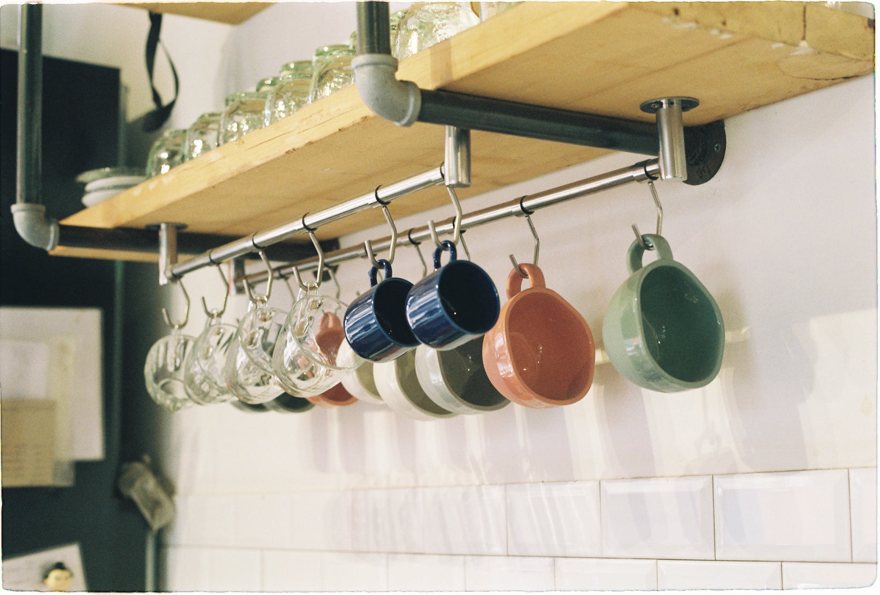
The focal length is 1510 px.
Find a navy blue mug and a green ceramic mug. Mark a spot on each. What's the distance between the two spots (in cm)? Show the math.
Navy blue mug: at (452, 302), depth ≈ 114.0 cm
Green ceramic mug: at (663, 323), depth ≈ 118.9 cm
Offset in the image plane ≈ 16.7 cm
Depth offset = 118.9 - 114.0 = 4.9 cm
Straight-line distance = √(offset in the image plane² + depth offset²) = √(16.7² + 4.9²) = 17.4 cm
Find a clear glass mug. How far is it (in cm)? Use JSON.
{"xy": [311, 347], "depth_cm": 132.0}
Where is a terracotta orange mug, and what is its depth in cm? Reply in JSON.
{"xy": [539, 345], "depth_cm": 125.1}
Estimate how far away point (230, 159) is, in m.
1.34
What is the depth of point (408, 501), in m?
1.54
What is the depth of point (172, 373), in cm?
158.6
